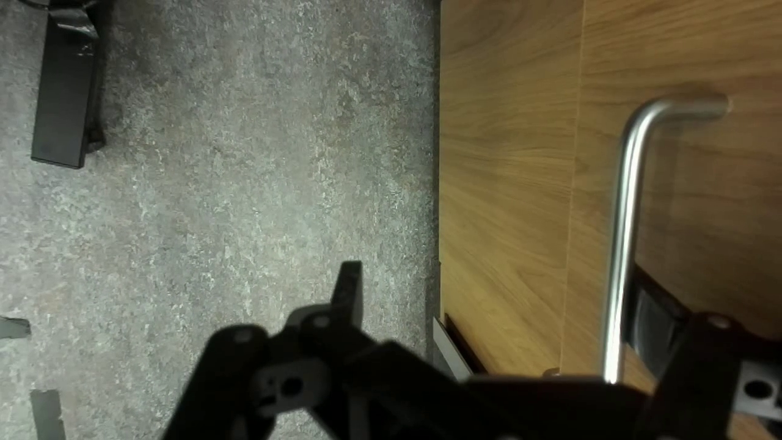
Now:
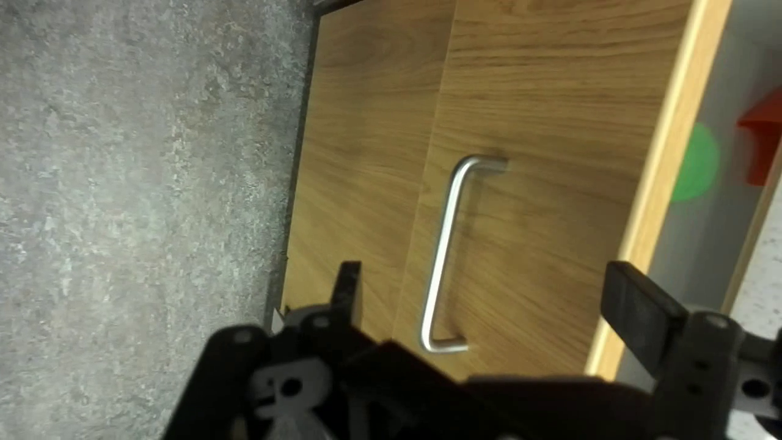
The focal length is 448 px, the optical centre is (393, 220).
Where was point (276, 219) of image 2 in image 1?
[424, 223]
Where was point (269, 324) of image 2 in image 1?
[429, 332]
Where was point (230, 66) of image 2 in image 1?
[359, 77]
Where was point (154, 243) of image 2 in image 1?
[315, 260]
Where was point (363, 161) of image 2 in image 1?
[508, 147]
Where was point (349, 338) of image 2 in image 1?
on the gripper
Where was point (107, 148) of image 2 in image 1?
[264, 177]
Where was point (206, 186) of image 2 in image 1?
[353, 199]
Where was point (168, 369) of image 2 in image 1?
hidden
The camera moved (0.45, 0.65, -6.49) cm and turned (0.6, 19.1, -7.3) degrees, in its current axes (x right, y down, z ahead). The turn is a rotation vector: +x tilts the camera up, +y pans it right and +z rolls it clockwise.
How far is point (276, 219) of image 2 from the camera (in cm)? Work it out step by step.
Match in image 1: (424, 223)
Lens distortion: small
Corrected for the turn = (424, 223) rotated by (-0.6, -19.1, 7.3) degrees = (271, 222)
Parallax in x = 271 - 276 = -5 px, too small to triangulate
Estimated depth: about 97.6 cm
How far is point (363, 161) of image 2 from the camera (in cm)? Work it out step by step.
Match in image 1: (508, 147)
Lens distortion: small
Corrected for the turn = (508, 147) rotated by (-0.6, -19.1, 7.3) degrees = (364, 159)
Parallax in y = 159 - 161 = -2 px, too small to triangulate
Estimated depth: about 60.8 cm
